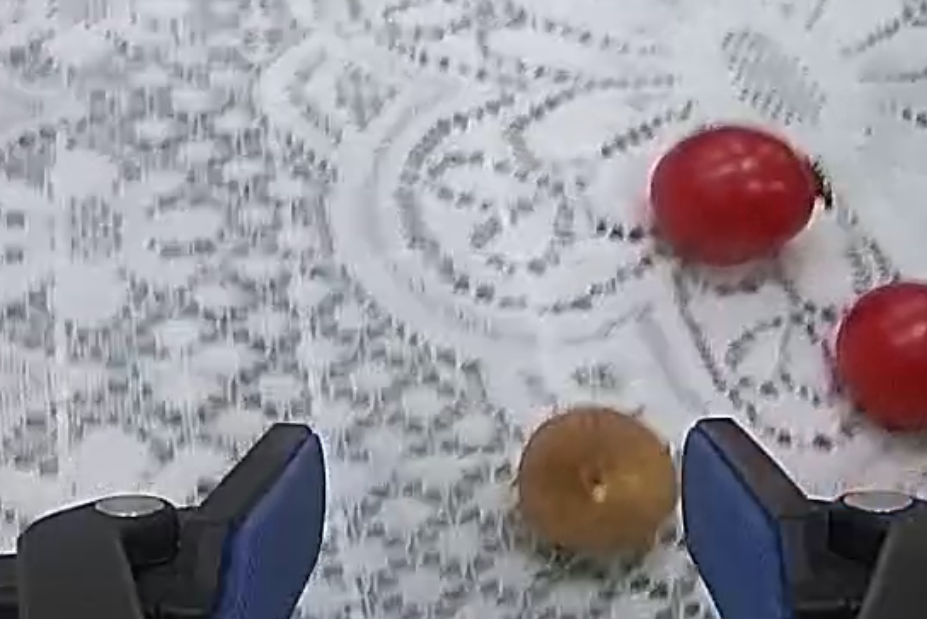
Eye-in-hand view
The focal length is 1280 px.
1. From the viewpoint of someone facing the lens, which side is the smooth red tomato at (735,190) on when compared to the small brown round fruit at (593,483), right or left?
Left.
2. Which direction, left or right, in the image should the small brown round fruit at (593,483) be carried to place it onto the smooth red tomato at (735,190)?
Right.
